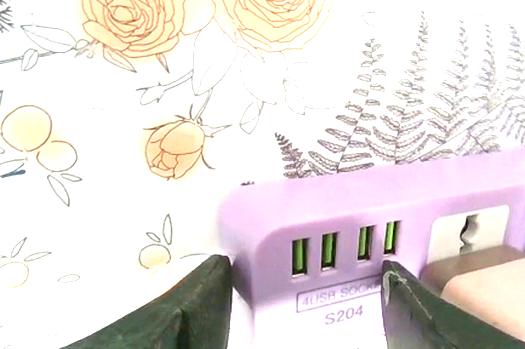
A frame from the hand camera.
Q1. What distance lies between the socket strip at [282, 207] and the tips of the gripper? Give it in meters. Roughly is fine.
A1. 0.02 metres

